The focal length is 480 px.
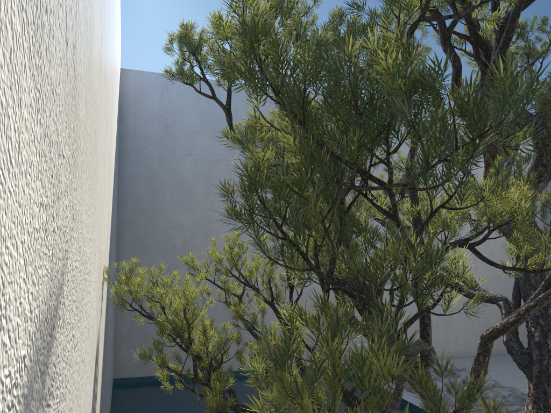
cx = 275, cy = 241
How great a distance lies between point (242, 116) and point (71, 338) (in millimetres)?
4137

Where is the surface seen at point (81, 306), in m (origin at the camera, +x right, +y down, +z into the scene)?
(-0.33, 0.11, 0.81)

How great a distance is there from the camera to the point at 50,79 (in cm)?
43

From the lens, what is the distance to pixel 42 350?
424 millimetres

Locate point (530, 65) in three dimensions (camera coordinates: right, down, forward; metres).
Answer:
(1.30, -0.90, 2.43)

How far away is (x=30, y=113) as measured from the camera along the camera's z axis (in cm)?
35

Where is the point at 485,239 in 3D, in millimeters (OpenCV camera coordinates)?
(451, -3, 1023)

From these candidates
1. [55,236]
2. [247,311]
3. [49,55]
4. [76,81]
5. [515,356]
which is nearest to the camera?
[49,55]

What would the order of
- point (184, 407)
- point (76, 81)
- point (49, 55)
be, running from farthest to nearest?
point (184, 407) > point (76, 81) > point (49, 55)

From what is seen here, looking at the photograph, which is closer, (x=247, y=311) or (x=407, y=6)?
(x=407, y=6)

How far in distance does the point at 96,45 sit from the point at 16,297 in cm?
88

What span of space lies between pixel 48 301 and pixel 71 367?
26 cm

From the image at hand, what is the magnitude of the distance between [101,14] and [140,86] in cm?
331

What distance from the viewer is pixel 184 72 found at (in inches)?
69.5

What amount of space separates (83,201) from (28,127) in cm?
49

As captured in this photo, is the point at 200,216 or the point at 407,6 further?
the point at 200,216

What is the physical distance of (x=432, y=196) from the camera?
69 centimetres

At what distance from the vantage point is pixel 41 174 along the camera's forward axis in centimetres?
40

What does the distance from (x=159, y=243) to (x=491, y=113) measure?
4.06 m

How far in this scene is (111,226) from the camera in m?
2.57

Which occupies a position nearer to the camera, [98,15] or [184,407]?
[98,15]

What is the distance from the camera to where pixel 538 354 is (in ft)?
6.15

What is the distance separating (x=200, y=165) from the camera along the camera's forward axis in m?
4.45
